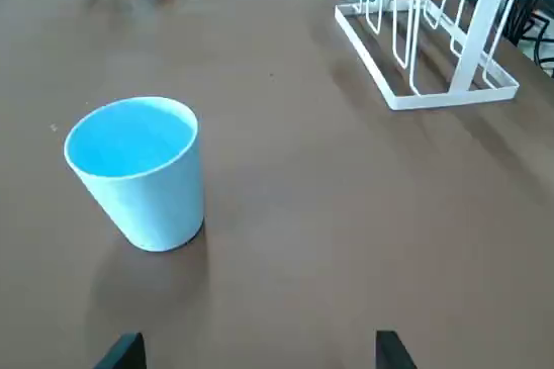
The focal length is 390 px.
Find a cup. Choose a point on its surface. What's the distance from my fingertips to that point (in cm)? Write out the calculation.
Where the fingertips would meet: pixel (263, 334), depth ≈ 15.6 cm
Cup: pixel (132, 152), depth ≈ 27.1 cm
Forward = object depth − fingertip depth = 27.1 − 15.6 = 11.5 cm
Right of the fingertips ≈ -9.7 cm
Down from the fingertips ≈ -8.6 cm
Total distance = √(forward² + right² + down²) = √(11.5² + (-9.7)² + (-8.6)²) = 17.3 cm
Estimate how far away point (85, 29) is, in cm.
51.0
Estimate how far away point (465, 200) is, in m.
0.30
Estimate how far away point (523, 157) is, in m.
0.33
